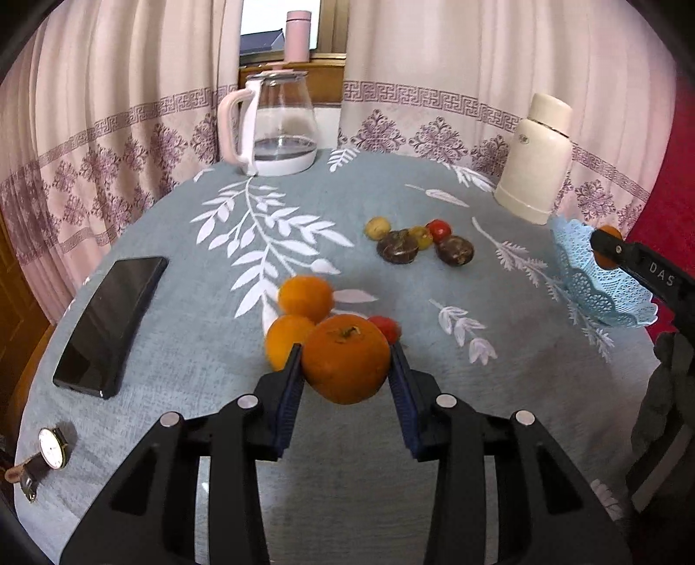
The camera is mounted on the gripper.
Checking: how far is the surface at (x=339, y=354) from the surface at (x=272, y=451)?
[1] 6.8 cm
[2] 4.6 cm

2

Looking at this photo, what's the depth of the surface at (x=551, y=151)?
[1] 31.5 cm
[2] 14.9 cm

1

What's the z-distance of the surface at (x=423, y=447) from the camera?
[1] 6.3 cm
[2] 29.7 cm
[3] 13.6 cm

1

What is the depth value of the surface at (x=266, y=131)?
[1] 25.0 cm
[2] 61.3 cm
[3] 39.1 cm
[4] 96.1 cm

3

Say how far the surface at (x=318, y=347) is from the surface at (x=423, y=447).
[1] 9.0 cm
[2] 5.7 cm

2

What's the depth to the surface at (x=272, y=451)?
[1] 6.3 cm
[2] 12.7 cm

1

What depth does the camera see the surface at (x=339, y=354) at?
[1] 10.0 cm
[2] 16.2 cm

1

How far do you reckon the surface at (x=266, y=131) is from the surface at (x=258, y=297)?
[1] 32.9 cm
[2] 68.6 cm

1

